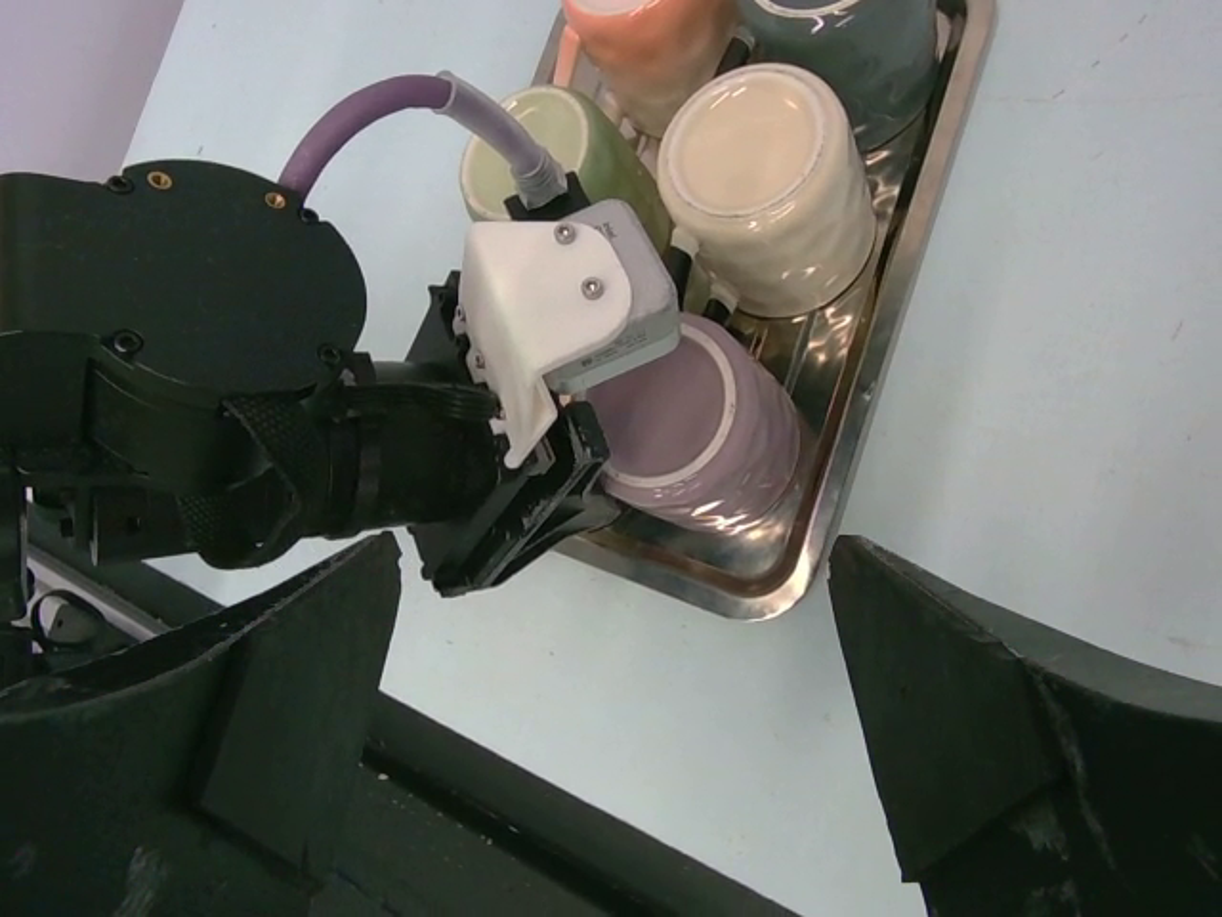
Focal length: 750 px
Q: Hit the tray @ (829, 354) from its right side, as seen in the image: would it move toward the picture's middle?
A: yes
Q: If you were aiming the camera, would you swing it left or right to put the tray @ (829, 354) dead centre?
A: right
